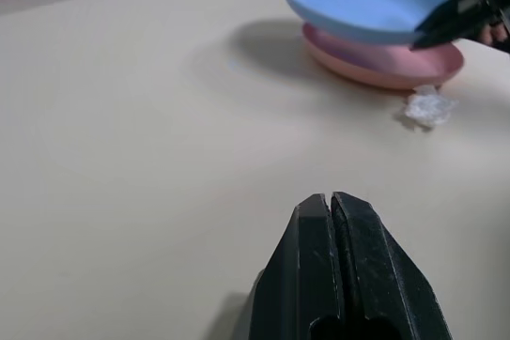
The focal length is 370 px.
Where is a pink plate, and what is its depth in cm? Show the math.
Position in the image: (388, 60)
Endpoints: (308, 50), (457, 72)
Apparent size = sqrt((457 - 308)^2 + (72 - 50)^2) = 151 px
Real size ≈ 15.3 cm
Depth = focal length * real size / apparent size = 370 * 15.3 / 151 = 37.5 cm
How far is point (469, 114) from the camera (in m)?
0.358
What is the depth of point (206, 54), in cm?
38.9
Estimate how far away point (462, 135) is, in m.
0.328
